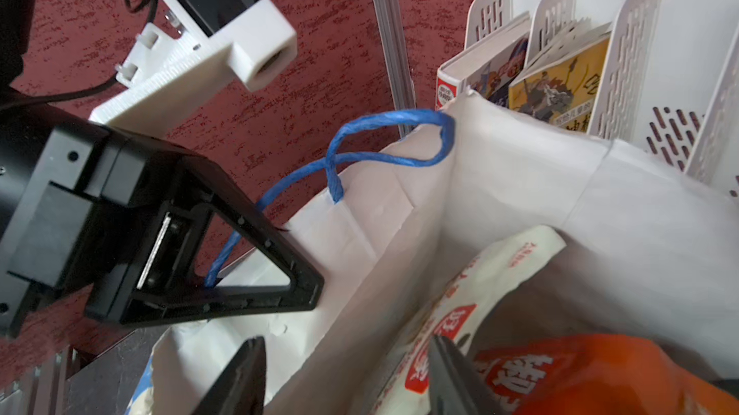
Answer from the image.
Input: If I wanted my jaws lined up with the white basket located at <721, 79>, how far would I slide sideways (cm)?
Output: 28.7 centimetres to the right
Input: From the wrist camera view, how far is the book located at <486, 66> from the fingertips (cm)?
Output: about 32.4 centimetres
Input: Along the hand's up/down axis, how far is the white basket from the gripper's pointing line (cm)?
Output: 2.3 centimetres up
